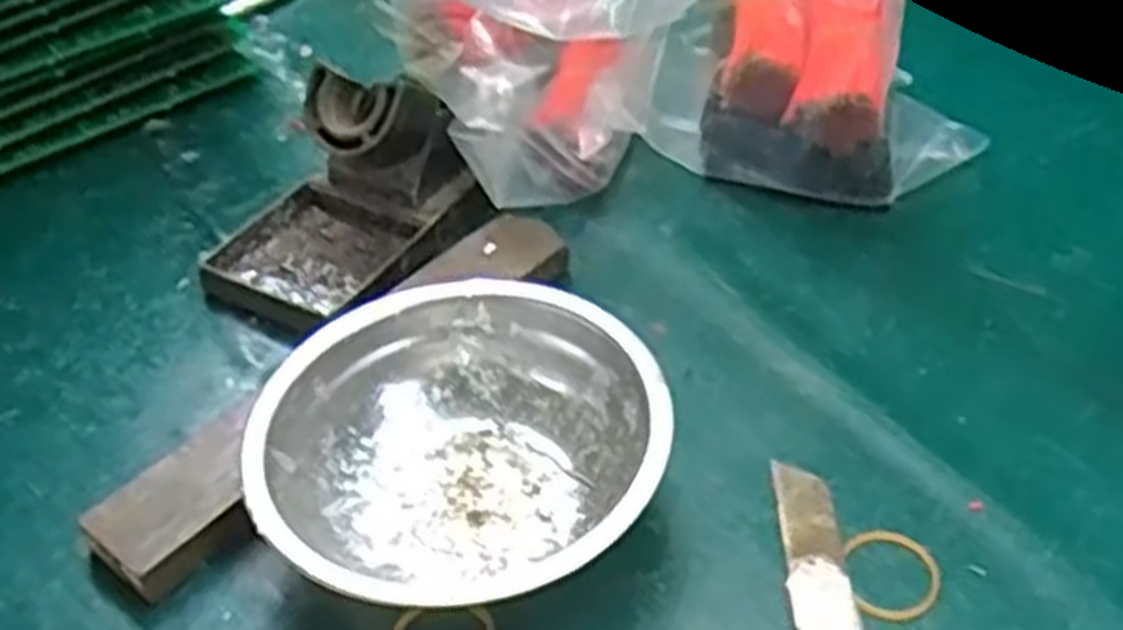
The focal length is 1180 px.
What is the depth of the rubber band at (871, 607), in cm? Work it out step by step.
Edge pixels: (843, 556), (933, 556)
Actual size ~ 2.7 cm
Size in pixels = 933 - 843 = 90 px
Depth = focal length * actual size / size in pixels = 1180 * 2.7 / 90 = 35.4 cm
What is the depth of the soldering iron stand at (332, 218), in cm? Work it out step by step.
Edge pixels: (431, 94), (290, 333)
Actual size ~ 11.1 cm
Size in pixels = sqrt((431 - 290)**2 + (333 - 94)**2) = 277 px
Depth = focal length * actual size / size in pixels = 1180 * 11.1 / 277 = 47.3 cm
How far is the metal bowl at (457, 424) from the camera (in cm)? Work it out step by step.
Edge pixels: (243, 435), (674, 435)
Actual size ~ 13.7 cm
Size in pixels = 674 - 243 = 431 px
Depth = focal length * actual size / size in pixels = 1180 * 13.7 / 431 = 37.5 cm
